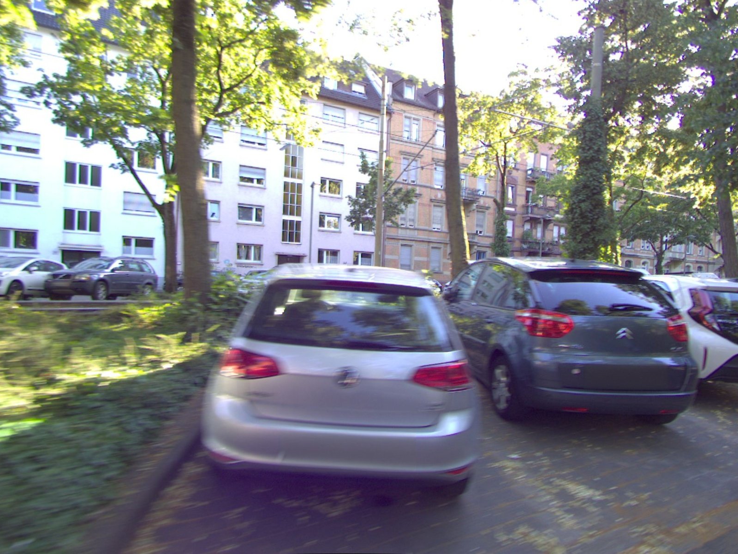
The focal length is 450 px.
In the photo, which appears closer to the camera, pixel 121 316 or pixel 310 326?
pixel 310 326

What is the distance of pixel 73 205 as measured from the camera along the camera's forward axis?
90.1ft

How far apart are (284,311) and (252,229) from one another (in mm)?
31655

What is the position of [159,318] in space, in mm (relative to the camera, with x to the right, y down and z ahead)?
(-3652, 693, 7756)

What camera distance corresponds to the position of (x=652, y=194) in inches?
1450

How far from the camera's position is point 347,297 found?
2846 mm

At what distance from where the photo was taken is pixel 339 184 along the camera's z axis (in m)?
37.0

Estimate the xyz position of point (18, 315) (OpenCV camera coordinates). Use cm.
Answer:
(-468, 49, 587)

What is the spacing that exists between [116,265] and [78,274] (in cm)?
196

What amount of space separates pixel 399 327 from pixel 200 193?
18.1ft

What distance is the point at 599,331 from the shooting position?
423cm

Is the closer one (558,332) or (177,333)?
(558,332)

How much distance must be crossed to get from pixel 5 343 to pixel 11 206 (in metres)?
28.3

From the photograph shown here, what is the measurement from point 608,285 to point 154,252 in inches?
1198

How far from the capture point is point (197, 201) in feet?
23.5

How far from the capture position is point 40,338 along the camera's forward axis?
4.54 meters

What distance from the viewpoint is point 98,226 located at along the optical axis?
28.1 meters

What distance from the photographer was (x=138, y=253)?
96.1ft

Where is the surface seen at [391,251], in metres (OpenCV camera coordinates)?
(1.92, -2.09, 39.62)

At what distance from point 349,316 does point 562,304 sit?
2.44 m

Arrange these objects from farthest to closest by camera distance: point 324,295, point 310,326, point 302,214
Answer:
point 302,214 > point 324,295 > point 310,326

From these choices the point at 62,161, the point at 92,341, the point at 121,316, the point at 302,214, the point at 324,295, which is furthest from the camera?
the point at 302,214
